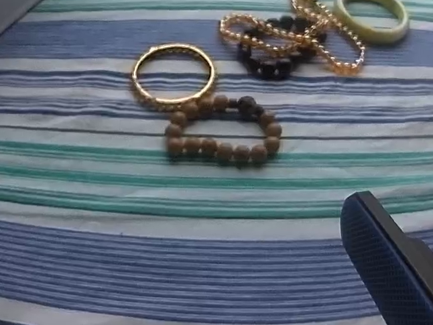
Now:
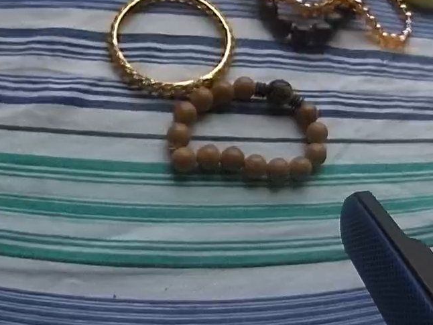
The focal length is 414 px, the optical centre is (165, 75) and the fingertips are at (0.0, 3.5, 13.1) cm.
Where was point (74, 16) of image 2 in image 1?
[108, 63]
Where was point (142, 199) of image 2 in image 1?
[146, 172]
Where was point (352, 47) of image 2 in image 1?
[311, 75]
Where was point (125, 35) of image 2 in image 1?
[142, 74]
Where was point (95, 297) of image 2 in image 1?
[108, 234]
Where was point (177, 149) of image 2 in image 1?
[171, 140]
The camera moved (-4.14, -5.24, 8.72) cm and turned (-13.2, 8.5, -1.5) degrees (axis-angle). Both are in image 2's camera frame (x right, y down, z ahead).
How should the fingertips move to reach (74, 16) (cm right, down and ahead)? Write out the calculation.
Same point in image 1: (108, 63)
Lens distortion: small
Corrected for the turn = (108, 63) rotated by (13.2, -8.5, 1.5) degrees = (42, -40)
Shift in y = -40 - 16 = -56 px
Pixels from centre = -40 - 75 = -115 px
Depth = (focal length * move down - pixels from centre * move ahead) / shift = (414 * (-5.24) - (-115) * 8.72) / (-56) = (-2169.36 - (-1002.8)) / (-56) = -1166.56 / (-56) = 20.8 cm
Right of the camera ≈ -4.7 cm
Down from the camera ≈ -3.1 cm
Offset = (right, down, depth) - fingertips = (-4.7, -3.1, 20.8) - (0.0, 3.5, 13.1) = (-4.7, -6.6, 7.7) cm
Between the fingers? no
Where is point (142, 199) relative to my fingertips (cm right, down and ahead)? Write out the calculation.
Same point in image 1: (146, 172)
Lens distortion: small
Corrected for the turn = (146, 172) rotated by (13.2, -8.5, 1.5) degrees = (83, 74)
Shift in y = 74 - 199 = -125 px
Pixels from centre = 74 - 75 = -1 px
Depth = (focal length * move down - pixels from centre * move ahead) / shift = (414 * (-5.24) - (-1) * 8.72) / (-125) = (-2169.36 - (-8.72)) / (-125) = -2160.64 / (-125) = 17.3 cm
Right of the camera = (x - centre x) * depth / focal length = (142 - 165) * 17.3 / 414 = -1.0 cm
Down from the camera = (y - centre y) * depth / focal length = (199 - 75) * 17.3 / 414 = 5.2 cm
Offset = (right, down, depth) - fingertips = (-1.0, 5.2, 17.3) - (0.0, 3.5, 13.1) = (-1.0, 1.7, 4.2) cm
Between the fingers? no
